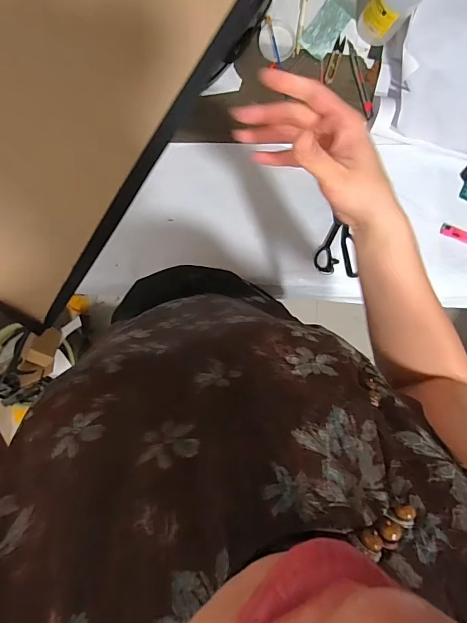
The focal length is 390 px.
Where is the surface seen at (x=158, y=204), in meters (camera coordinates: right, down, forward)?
(-0.141, -0.202, 0.715)

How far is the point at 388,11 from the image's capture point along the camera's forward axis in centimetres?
66.0

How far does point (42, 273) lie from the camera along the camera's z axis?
0.324 metres

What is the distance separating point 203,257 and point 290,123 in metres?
0.455

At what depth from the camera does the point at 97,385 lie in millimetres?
278

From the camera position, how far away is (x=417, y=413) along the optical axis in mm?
287

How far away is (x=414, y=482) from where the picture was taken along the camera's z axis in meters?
0.225

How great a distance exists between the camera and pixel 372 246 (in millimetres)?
351

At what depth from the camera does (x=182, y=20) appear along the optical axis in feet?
0.783

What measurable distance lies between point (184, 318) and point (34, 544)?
22.6 cm

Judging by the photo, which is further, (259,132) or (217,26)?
(259,132)

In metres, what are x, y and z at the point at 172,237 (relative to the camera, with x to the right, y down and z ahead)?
(-0.119, -0.145, 0.747)

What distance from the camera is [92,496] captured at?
0.694 ft

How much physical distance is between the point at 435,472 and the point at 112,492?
0.593 feet

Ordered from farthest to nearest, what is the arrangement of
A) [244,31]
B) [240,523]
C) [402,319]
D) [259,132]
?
[244,31]
[402,319]
[259,132]
[240,523]

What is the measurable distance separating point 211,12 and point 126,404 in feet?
0.856

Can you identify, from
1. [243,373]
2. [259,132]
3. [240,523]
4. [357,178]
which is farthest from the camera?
[259,132]

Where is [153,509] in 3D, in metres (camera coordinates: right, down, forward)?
(-0.040, 0.098, 0.201)

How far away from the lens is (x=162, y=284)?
0.585 metres

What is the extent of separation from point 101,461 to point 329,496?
0.126 meters

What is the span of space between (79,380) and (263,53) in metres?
0.728

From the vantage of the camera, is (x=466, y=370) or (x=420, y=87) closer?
(x=466, y=370)

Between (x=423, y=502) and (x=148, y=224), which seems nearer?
(x=423, y=502)
